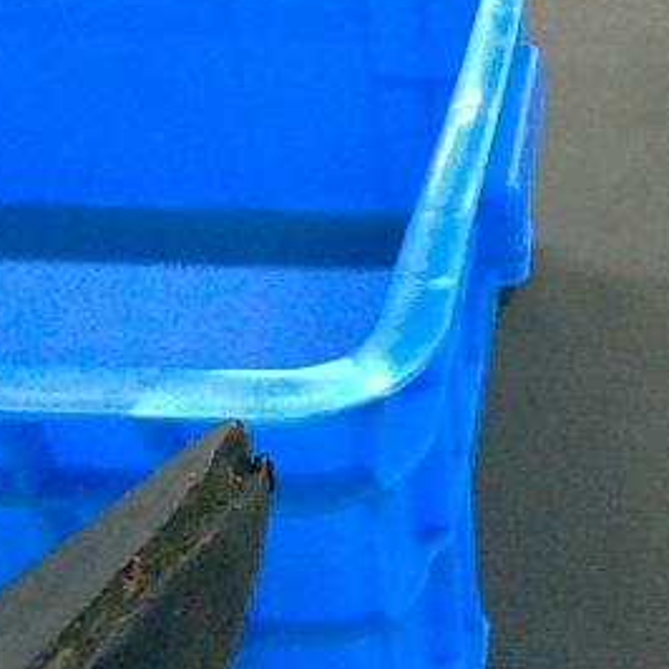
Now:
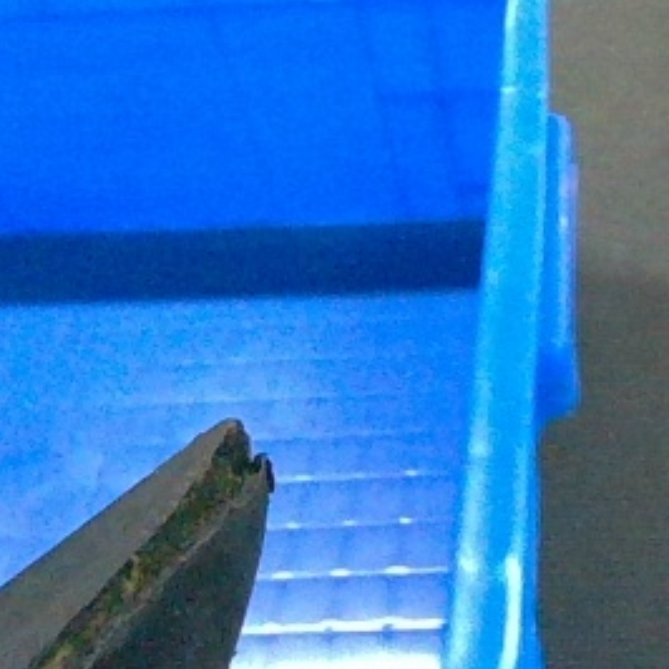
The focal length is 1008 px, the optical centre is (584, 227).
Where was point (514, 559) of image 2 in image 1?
[449, 281]
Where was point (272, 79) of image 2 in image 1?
[271, 52]
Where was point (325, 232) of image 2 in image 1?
[305, 216]
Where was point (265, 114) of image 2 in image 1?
[260, 88]
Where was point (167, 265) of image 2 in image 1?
[150, 236]
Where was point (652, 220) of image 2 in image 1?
[620, 232]
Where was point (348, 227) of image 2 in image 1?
[328, 214]
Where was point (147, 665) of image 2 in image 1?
on the gripper
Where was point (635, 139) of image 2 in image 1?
[609, 172]
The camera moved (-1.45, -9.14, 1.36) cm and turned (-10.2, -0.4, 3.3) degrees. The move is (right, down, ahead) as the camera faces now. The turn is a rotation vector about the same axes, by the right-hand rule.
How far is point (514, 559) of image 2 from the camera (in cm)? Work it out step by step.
Same point in image 1: (449, 281)
Lens distortion: small
Corrected for the turn = (449, 281) rotated by (10.2, 0.4, -3.3) degrees = (454, 109)
Shift in y = 109 - 559 = -450 px
Pixels from centre = 109 - 227 = -118 px
Depth = (focal length * move down - pixels from centre * move ahead) / shift = (1008 * (-9.14) - (-118) * 1.36) / (-450) = (-9213.12 - (-160.48)) / (-450) = -9052.64 / (-450) = 20.1 cm
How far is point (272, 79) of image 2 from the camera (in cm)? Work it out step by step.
Same point in image 1: (271, 52)
Lens distortion: small
Corrected for the turn = (271, 52) rotated by (10.2, 0.4, -3.3) degrees = (249, -121)
Shift in y = -121 - 79 = -200 px
Pixels from centre = -121 - 227 = -348 px
Depth = (focal length * move down - pixels from centre * move ahead) / shift = (1008 * (-9.14) - (-348) * 1.36) / (-200) = (-9213.12 - (-473.28)) / (-200) = -8739.84 / (-200) = 43.7 cm
